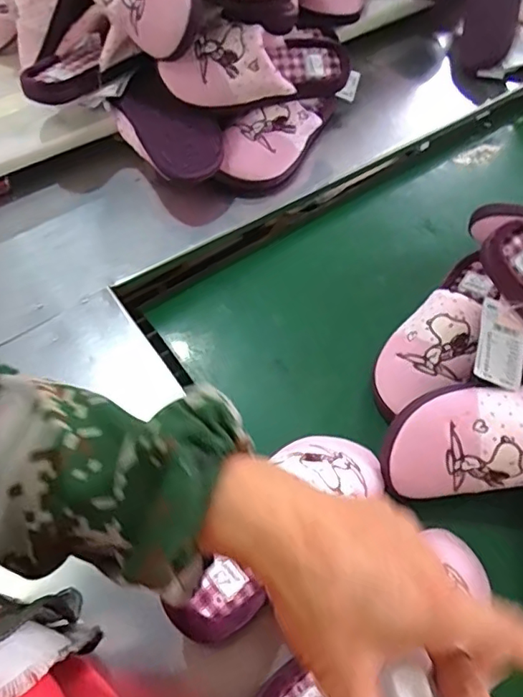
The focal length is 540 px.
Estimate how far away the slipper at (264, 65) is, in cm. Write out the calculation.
Edges: (157, 65), (349, 65)
Physical size parallel to the image plane: about 23.9 cm
Size in pixels = 349 - 157 = 192 px
Distance from the camera = focal length * physical size / size in pixels = 540 * 23.9 / 192 = 67.2 cm
